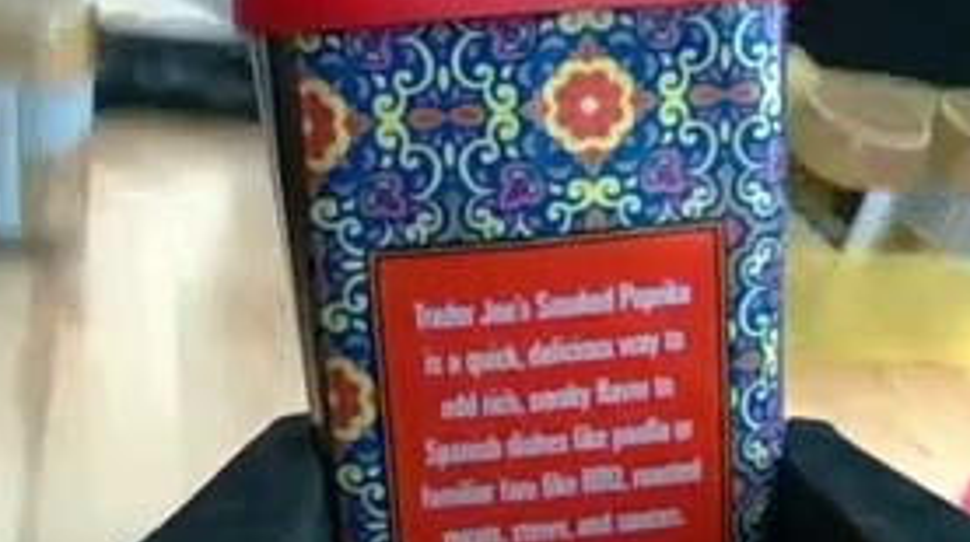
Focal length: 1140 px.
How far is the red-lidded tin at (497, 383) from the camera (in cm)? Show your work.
Physical size ~ 3.8 cm
Opposite edges: (322, 397), (782, 362)
Size in the image = sqrt((782 - 322)**2 + (397 - 362)**2) = 461 px
Depth = focal length * physical size / size in the image = 1140 * 3.8 / 461 = 9.4 cm
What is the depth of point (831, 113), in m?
0.497
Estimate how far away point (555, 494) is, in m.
0.093
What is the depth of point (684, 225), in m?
0.091
